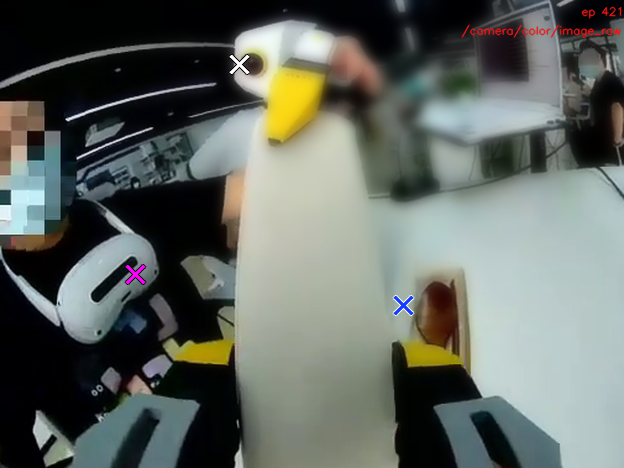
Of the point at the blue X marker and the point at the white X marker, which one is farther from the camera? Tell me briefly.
The point at the blue X marker, by depth.
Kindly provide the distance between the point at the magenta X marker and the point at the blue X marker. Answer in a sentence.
The distance is about 12.4in.
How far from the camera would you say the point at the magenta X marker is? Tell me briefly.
Depth: 10.7in.
